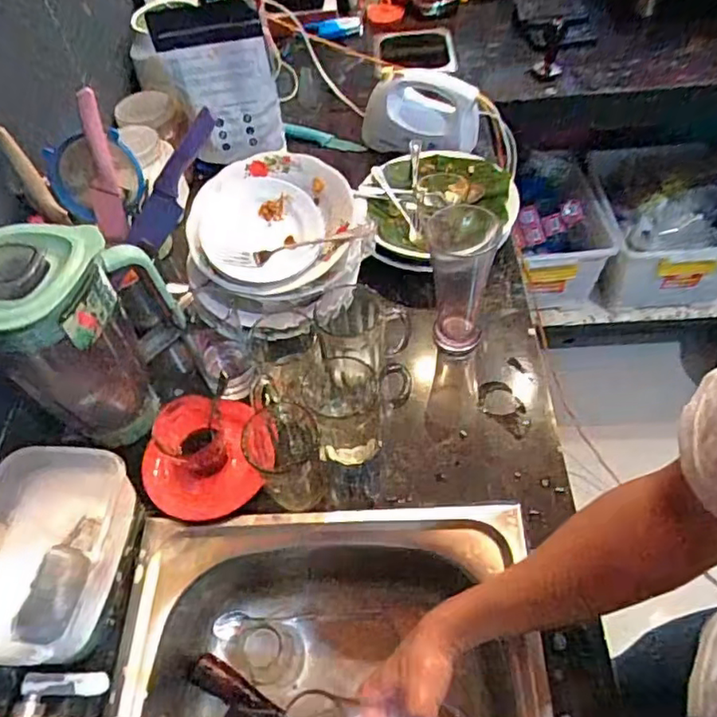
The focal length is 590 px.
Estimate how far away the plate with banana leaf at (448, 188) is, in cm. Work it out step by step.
Opposite edges: (356, 192), (518, 192)
Actual size ~ 23.4 cm
Size in pixels = 518 - 356 = 162 px
Distance from the camera = focal length * actual size / size in pixels = 590 * 23.4 / 162 = 85.2 cm
